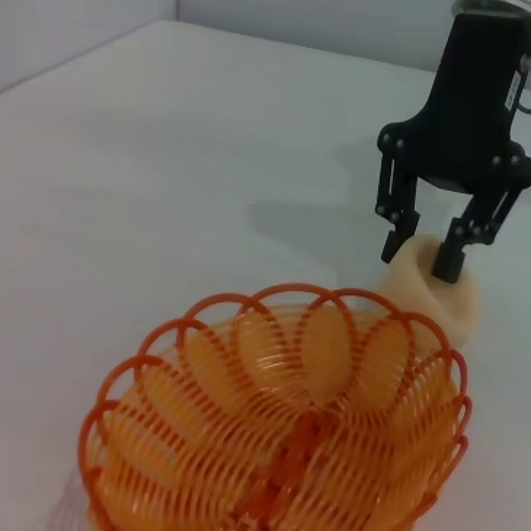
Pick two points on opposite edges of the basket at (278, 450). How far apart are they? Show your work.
Physical span ≈ 13.8 cm
Edges: (82, 429), (464, 429)
Span in the image = 464 − 82 = 382 px
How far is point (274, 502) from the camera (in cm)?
33.7
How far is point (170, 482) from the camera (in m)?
0.33
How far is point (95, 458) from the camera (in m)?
0.31
